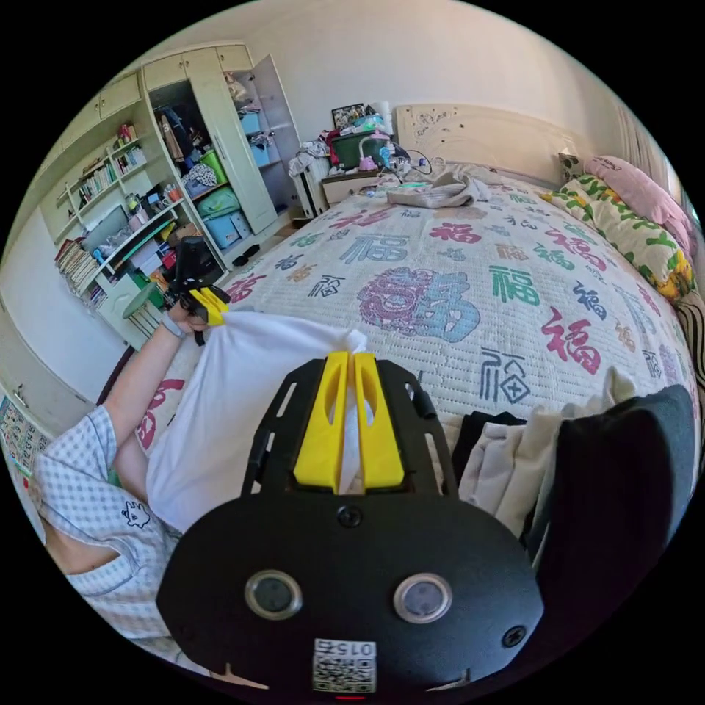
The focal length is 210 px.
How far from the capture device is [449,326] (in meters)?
0.290

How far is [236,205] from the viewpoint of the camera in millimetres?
1729

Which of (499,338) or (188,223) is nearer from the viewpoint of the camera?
(499,338)

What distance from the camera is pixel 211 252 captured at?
1.704 m

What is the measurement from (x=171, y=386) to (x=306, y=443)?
46.6 cm

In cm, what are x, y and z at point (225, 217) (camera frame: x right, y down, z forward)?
(-140.5, -156.8, 175.5)

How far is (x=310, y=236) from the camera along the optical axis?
0.659 meters

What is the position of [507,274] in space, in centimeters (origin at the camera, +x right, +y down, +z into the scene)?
(31.4, -16.6, 32.8)

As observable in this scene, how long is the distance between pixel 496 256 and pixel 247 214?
100.29 inches

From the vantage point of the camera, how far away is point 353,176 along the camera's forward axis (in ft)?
4.443

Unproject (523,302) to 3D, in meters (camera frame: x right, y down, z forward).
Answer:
(0.304, -0.095, 0.282)

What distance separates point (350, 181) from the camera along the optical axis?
1.383 m

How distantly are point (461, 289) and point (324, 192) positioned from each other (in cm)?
198.5

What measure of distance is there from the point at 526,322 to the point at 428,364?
19.0 centimetres

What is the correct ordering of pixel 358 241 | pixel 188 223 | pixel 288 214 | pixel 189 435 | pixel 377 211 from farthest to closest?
1. pixel 288 214
2. pixel 188 223
3. pixel 377 211
4. pixel 358 241
5. pixel 189 435

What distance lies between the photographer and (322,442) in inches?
2.72

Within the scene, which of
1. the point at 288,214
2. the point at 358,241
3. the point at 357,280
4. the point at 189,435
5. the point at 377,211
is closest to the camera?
the point at 189,435

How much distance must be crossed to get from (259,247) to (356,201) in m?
1.740

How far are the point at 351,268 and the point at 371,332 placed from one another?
202 millimetres

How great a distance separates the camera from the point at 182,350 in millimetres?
413

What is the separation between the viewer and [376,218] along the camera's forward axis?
615 millimetres

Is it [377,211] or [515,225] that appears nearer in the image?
[515,225]

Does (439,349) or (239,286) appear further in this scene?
(239,286)
